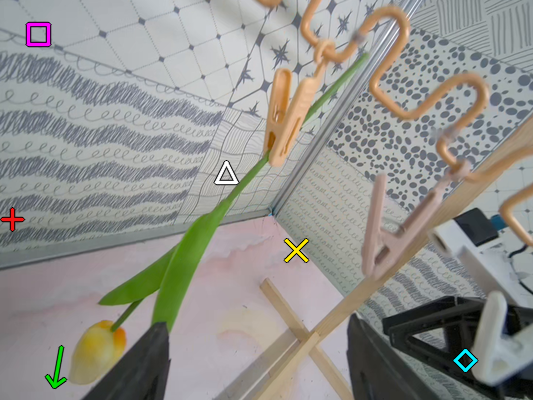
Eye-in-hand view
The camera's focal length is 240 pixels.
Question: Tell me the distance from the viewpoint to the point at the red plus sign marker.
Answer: 0.308 meters

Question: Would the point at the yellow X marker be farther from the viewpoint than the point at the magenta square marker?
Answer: yes

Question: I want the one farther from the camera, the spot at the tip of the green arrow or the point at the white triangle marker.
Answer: the point at the white triangle marker

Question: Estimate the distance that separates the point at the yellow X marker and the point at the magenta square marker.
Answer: 0.647 meters

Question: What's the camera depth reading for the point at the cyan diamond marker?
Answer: 0.218 meters

